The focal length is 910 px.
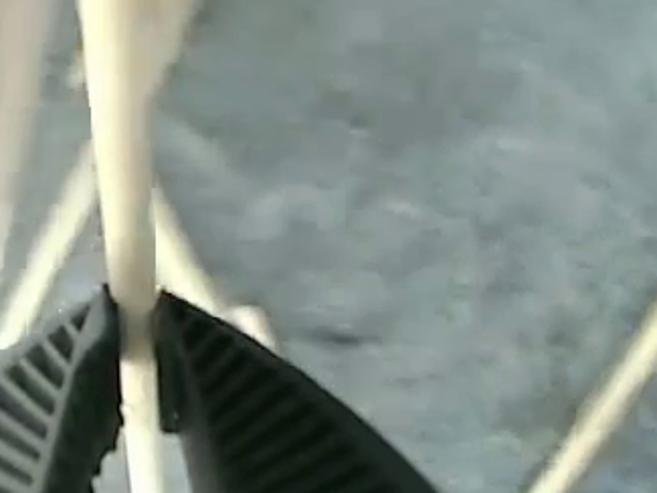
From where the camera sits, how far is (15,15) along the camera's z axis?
259 millimetres

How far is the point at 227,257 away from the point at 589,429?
107mm

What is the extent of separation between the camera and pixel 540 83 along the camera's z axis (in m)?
0.239

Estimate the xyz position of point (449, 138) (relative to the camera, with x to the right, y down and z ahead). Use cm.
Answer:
(3.2, -2.9, 24.5)

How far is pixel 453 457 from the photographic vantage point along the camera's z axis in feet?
0.853

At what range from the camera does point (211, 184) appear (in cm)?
25.8

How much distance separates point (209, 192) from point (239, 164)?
0.040 feet

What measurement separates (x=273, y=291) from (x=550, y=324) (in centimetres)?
7.4

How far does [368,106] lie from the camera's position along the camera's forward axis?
24.7 centimetres

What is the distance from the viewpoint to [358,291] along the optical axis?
10.11 inches

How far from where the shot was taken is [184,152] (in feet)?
0.845

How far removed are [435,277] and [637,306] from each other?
0.050 meters

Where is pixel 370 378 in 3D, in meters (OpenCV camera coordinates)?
(0.012, 0.037, 0.261)

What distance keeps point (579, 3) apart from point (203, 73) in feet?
0.325

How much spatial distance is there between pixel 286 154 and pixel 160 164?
0.037 m

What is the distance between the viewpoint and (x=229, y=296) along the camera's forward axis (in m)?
0.263

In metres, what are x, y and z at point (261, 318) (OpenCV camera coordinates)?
(-0.019, 0.021, 0.263)

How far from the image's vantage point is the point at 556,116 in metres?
0.240
